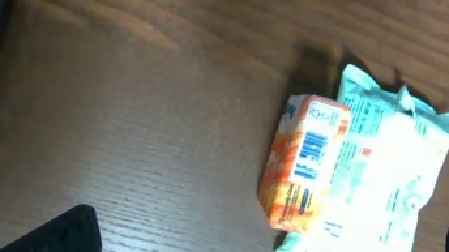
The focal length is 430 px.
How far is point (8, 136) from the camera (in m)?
0.259
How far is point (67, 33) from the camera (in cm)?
26.6
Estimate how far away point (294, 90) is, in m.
0.284
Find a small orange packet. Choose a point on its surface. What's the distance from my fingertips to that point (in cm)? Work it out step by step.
Where the fingertips would meet: pixel (266, 231), depth ≈ 9.5 cm
Small orange packet: pixel (295, 186), depth ≈ 22.9 cm
Forward = object depth − fingertip depth = 22.9 − 9.5 = 13.4 cm
Right of the fingertips ≈ 1.4 cm
Down from the fingertips ≈ 2.2 cm
Distance = √(forward² + right² + down²) = √(13.4² + 1.4² + 2.2²) = 13.7 cm
